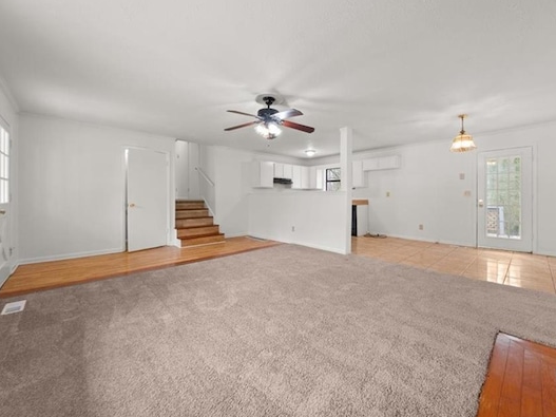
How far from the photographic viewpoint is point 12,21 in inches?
77.8

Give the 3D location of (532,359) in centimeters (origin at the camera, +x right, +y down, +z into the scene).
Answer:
(174, 103, 172)

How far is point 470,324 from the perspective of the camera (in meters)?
2.16

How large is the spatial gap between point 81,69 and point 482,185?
7.12m

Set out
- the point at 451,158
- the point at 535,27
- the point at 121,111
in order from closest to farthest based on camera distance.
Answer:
1. the point at 535,27
2. the point at 121,111
3. the point at 451,158

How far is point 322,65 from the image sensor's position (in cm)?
260

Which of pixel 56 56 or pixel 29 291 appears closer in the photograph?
pixel 56 56

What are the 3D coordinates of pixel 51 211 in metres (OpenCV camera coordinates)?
(-3.98, 0.05, 4.43)

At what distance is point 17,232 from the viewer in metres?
4.13

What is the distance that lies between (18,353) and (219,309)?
1.44m

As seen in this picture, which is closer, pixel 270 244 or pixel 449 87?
pixel 449 87

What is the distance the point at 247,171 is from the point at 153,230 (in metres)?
2.98

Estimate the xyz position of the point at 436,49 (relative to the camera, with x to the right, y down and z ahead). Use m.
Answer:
(1.48, -1.49, 2.28)

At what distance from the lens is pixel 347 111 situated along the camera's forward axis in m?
4.03

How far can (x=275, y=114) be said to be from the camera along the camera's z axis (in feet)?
11.0

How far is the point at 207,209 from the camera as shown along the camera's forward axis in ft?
22.7

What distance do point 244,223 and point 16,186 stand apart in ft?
15.1

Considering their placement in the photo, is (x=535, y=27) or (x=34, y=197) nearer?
(x=535, y=27)

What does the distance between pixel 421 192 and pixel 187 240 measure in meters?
5.78

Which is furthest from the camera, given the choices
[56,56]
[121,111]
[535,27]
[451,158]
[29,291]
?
[451,158]

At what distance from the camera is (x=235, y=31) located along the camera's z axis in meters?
2.06

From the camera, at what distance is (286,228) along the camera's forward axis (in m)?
6.12

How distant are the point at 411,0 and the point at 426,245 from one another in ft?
17.1
